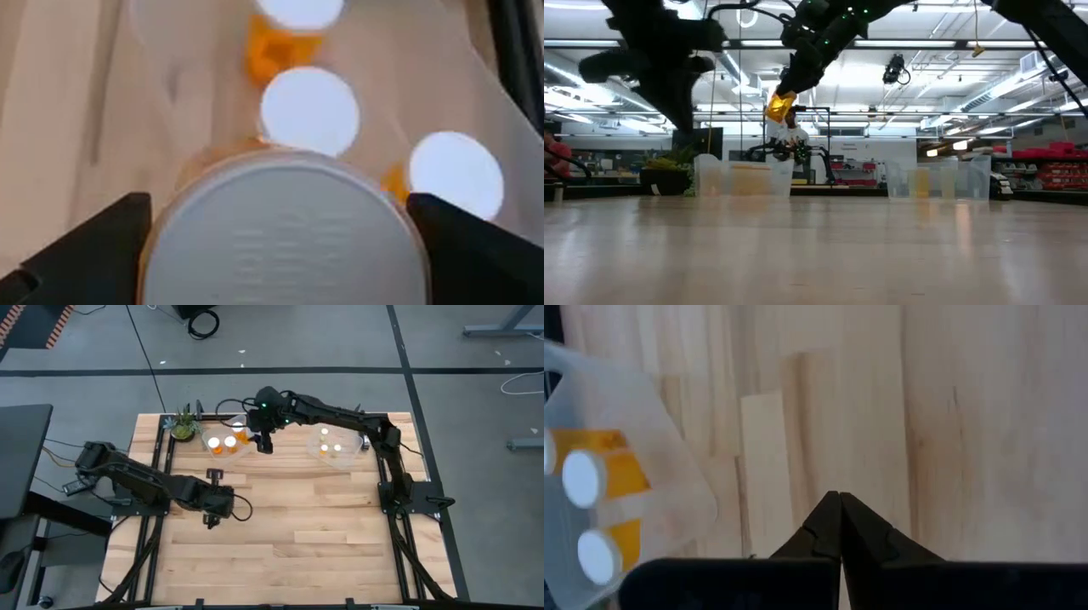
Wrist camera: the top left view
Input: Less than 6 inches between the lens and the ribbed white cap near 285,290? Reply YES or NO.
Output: YES
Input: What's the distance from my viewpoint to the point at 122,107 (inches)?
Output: about 12.9 inches
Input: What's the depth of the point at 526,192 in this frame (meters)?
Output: about 0.281 meters
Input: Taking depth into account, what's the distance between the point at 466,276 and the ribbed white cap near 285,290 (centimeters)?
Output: about 2.7 centimeters
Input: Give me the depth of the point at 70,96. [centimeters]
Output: about 32.3 centimeters
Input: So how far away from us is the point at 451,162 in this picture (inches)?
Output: about 10.8 inches
